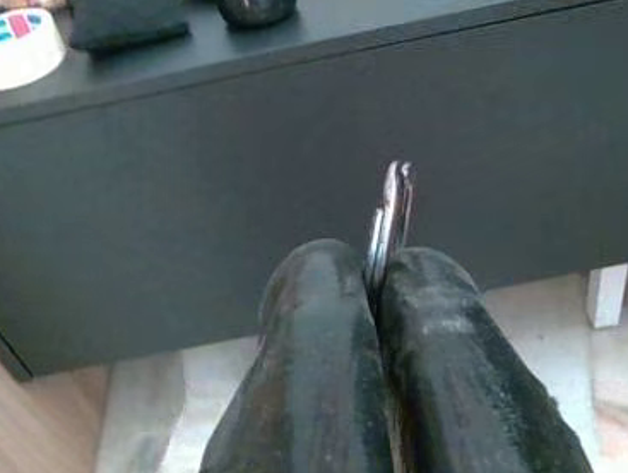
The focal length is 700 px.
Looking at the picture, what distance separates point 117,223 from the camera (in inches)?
27.36

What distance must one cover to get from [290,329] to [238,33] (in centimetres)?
59.3

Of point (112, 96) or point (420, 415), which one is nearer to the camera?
point (420, 415)

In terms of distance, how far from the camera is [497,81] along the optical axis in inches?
24.53

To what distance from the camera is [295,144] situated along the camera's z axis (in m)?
0.653

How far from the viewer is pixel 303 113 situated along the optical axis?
0.633 metres

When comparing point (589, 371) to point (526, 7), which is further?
point (589, 371)

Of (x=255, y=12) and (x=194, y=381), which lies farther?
(x=194, y=381)

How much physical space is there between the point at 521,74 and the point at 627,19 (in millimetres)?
99

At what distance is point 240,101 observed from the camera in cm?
62.3

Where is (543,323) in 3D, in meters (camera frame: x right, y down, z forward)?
(0.350, 0.132, 1.025)

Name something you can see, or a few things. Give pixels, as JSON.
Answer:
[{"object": "thin metal key ring", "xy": [392, 215]}]

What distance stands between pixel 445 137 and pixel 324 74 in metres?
0.135

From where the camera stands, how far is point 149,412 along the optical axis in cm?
104.9

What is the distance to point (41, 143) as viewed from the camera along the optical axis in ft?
2.079

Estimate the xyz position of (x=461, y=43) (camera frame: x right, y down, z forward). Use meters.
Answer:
(0.127, -0.166, 0.600)

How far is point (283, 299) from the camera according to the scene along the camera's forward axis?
7.8 centimetres

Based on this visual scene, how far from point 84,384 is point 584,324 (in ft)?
2.458
